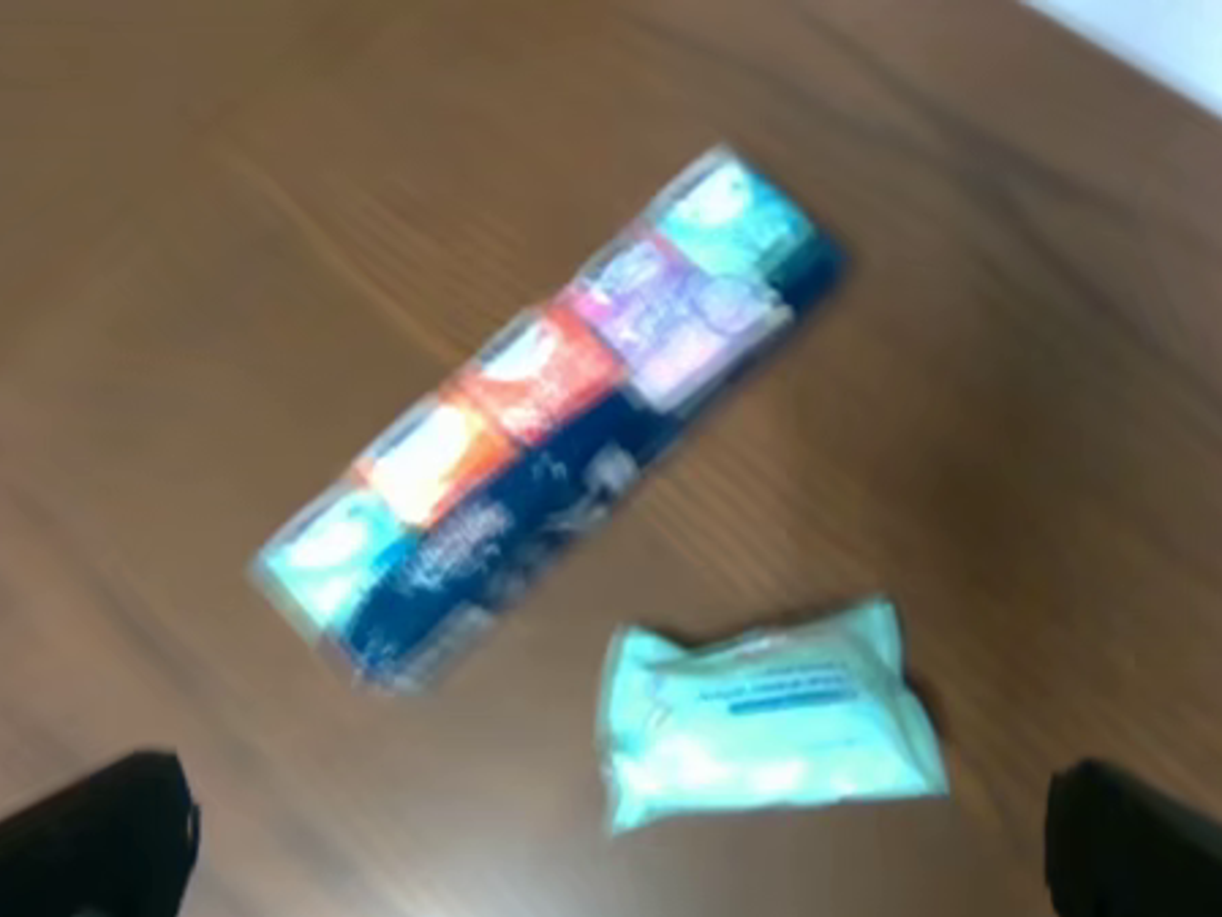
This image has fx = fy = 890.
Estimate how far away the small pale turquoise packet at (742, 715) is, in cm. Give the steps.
Actual span ~ 12.7 cm
Opposite edges: (600, 732), (911, 696)
Span in the image = sqrt((911 - 600)**2 + (732 - 696)**2) = 313 px
Distance = focal length * actual span / span in the image = 890 * 12.7 / 313 = 36.1 cm
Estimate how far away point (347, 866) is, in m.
0.376
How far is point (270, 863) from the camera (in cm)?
37.9
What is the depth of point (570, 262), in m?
0.448
